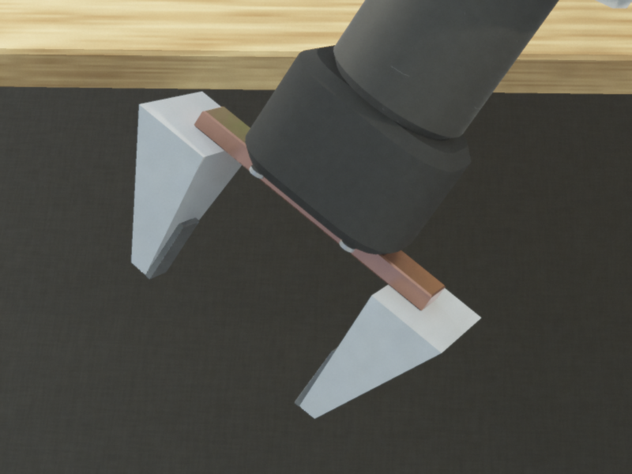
What's the spatial distance between the spot at column 290, row 107 and the spot at column 224, row 65? [cm] Number only. 30.9
How far apart, point to point, are the spot at column 92, row 55 and the spot at column 299, row 384? [cm] Number only. 71.2
Calculate the distance from the spot at column 258, row 34 to the spot at column 387, row 332. [cm] Number only. 32.7
closer to camera: the spot at column 299, row 384 or the spot at column 92, row 55? spot at column 92, row 55
